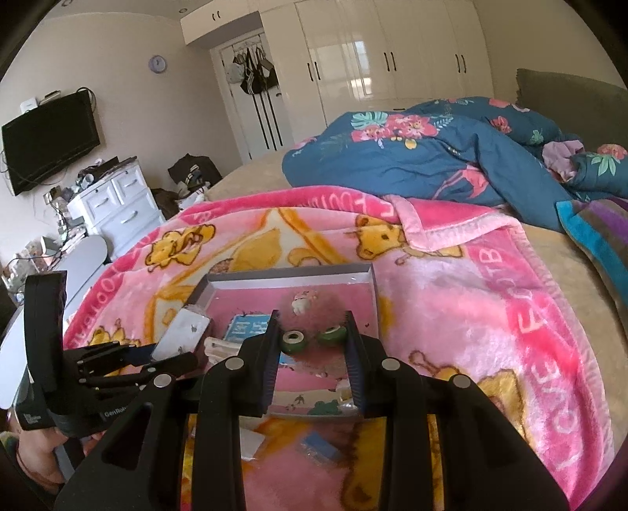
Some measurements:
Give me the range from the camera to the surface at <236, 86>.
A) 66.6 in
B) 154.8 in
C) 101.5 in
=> C
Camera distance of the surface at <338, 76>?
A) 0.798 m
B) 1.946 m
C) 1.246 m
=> B
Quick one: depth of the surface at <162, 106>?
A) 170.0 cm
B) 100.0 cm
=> A
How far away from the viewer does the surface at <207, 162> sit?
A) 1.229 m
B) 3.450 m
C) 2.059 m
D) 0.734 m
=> C
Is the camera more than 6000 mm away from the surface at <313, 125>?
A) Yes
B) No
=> B
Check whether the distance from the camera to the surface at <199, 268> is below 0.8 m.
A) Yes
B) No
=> A
